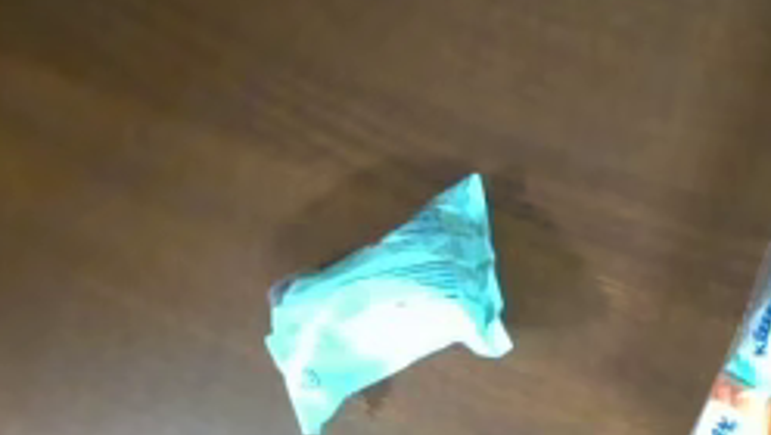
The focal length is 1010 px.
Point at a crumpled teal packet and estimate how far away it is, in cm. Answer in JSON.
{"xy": [393, 302], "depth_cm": 42.9}
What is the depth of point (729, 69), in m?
0.44
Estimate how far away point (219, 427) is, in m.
0.49
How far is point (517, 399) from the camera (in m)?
0.45
